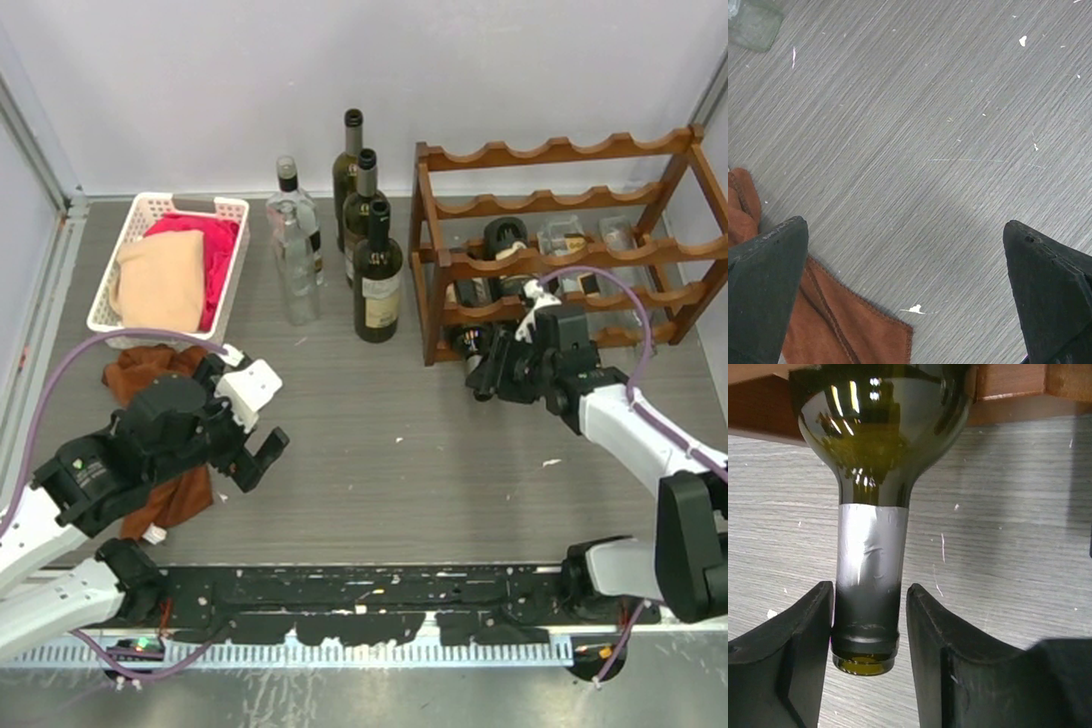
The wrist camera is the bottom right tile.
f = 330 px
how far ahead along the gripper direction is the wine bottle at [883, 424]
1.7 centimetres forward.
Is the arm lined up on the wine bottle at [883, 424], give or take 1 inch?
no
